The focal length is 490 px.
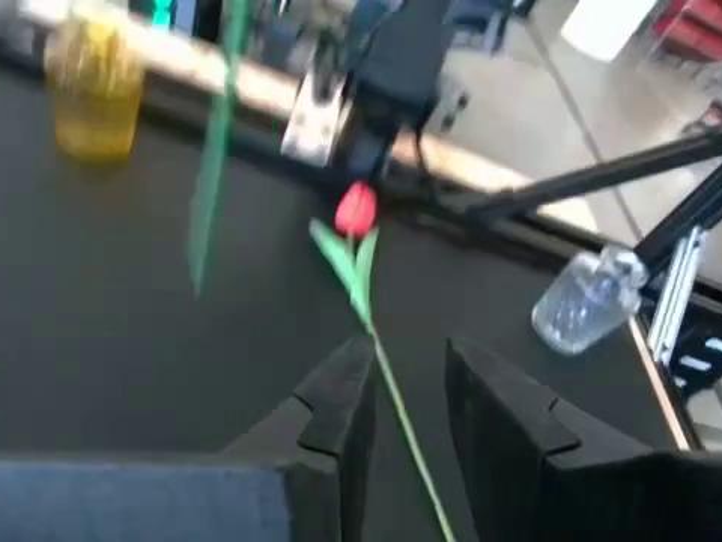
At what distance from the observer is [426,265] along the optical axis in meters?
0.483

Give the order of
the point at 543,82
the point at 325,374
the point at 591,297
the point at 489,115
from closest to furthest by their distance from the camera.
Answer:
1. the point at 325,374
2. the point at 591,297
3. the point at 489,115
4. the point at 543,82

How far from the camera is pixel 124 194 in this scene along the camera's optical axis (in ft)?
1.330

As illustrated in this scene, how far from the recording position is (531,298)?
50.8cm

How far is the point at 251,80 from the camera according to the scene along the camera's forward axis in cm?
60.0

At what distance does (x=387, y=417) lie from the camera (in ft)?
1.143

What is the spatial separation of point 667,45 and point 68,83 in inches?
239.73

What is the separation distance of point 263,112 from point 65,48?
0.673 ft

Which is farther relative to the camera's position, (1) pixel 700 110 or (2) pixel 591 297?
(1) pixel 700 110

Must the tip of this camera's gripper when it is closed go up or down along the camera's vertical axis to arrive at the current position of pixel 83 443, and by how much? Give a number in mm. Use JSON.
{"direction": "down", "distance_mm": 75}

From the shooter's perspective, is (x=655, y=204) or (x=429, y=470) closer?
(x=429, y=470)

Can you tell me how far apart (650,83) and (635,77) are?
184mm

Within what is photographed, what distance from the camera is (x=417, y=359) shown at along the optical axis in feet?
1.302

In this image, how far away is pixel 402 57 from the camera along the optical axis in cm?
42.9

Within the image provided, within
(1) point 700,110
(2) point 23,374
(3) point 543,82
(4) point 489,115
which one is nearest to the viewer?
(2) point 23,374

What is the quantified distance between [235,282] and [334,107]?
0.297m

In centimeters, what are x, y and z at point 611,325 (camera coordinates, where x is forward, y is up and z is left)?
(43.6, -5.0, -22.8)

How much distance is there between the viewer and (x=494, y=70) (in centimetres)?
378.1

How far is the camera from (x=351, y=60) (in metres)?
0.432

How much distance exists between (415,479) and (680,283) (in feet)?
1.295

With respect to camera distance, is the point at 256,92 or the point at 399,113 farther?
the point at 256,92

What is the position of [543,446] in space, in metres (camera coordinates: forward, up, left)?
(0.061, -0.022, -0.023)

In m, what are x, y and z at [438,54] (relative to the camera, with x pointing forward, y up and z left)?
(0.431, 0.191, -0.069)

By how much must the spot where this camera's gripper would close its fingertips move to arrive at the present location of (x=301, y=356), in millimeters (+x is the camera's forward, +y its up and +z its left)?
(250, -42, 56)

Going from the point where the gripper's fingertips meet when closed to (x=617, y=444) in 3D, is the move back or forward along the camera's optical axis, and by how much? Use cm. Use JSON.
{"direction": "back", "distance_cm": 4.8}

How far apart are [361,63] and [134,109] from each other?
19.8cm

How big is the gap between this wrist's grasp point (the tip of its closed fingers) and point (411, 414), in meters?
0.264
